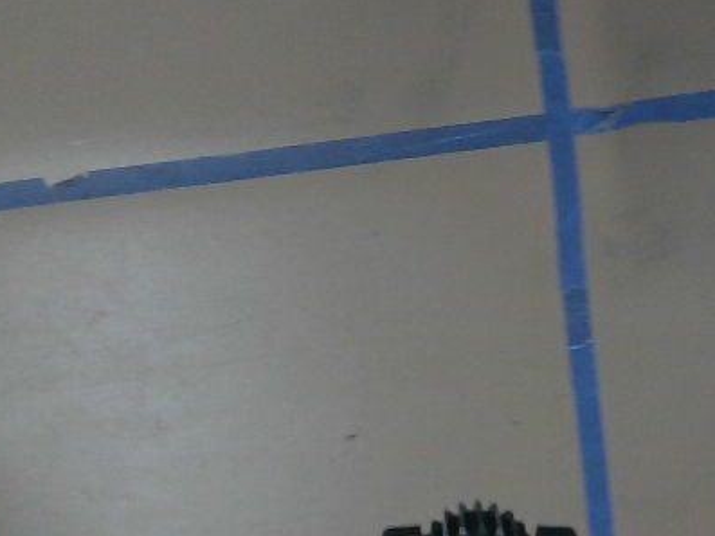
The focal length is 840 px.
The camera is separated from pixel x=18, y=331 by 33 cm.
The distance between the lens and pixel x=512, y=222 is 31 cm.
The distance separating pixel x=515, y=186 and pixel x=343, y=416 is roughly 11 cm.
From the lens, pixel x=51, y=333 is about 33 cm away.
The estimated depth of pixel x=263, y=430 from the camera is 33 cm.
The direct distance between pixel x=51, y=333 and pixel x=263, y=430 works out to 9 cm.
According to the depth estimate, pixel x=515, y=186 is 31 cm from the camera.
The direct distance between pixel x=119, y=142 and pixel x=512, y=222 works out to 15 cm.
